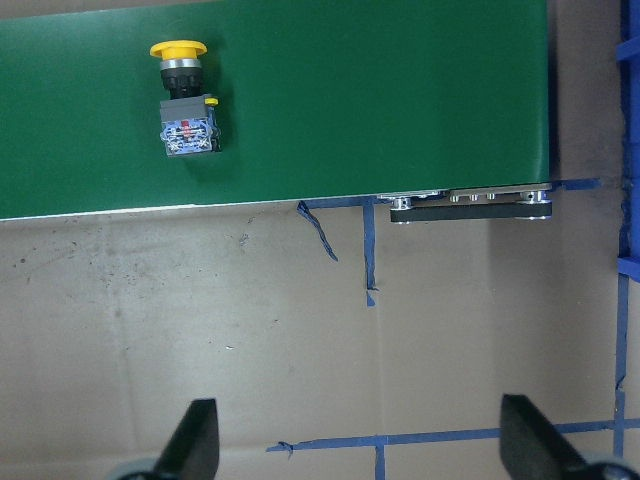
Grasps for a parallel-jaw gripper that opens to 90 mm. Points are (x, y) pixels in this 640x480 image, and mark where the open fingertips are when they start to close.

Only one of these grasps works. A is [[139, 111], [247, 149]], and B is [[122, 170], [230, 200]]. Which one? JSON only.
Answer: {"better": "A", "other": "misses"}

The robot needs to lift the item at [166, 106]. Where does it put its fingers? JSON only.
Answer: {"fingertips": [[150, 106], [232, 94]]}

